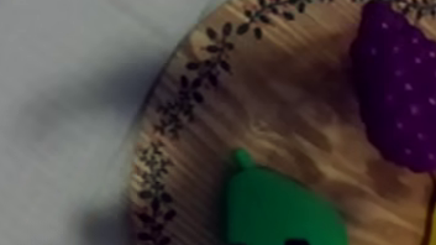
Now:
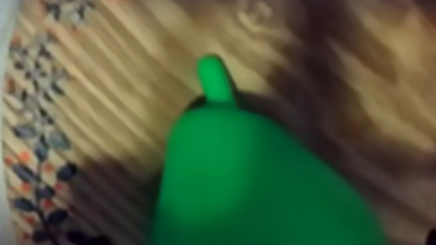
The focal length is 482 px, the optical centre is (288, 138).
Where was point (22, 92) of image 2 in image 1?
[144, 172]
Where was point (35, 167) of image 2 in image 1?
[151, 214]
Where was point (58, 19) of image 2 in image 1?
[163, 134]
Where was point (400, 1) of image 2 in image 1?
[328, 111]
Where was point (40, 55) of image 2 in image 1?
[154, 152]
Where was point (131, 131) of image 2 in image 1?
[203, 189]
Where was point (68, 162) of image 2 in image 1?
[170, 209]
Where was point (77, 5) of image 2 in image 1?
[172, 126]
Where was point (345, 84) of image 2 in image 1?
[306, 155]
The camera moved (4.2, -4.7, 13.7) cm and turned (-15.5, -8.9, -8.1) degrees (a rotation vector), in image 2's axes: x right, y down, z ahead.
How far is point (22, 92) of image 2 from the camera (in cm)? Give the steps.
Match in image 1: (144, 172)
Lens distortion: too large to triangulate
Depth ≈ 12.7 cm
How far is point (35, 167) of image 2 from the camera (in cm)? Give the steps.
Match in image 1: (151, 214)
Lens distortion: too large to triangulate
Depth ≈ 13.4 cm
